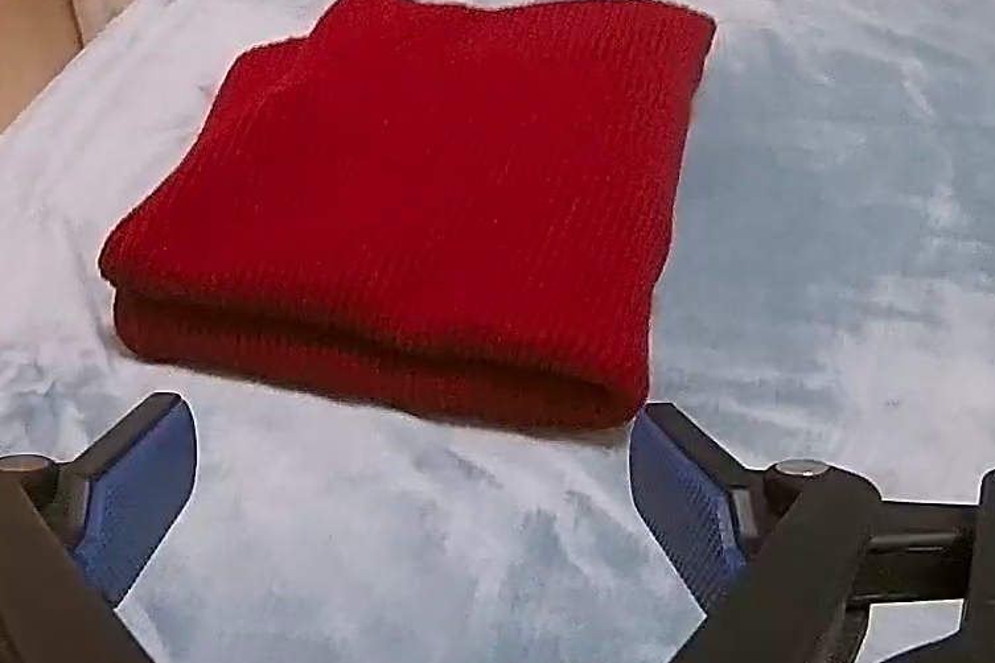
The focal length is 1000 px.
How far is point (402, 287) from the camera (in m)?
0.430
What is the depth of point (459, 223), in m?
0.456
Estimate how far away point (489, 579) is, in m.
0.366
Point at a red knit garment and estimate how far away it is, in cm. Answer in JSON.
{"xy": [419, 208], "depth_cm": 46.1}
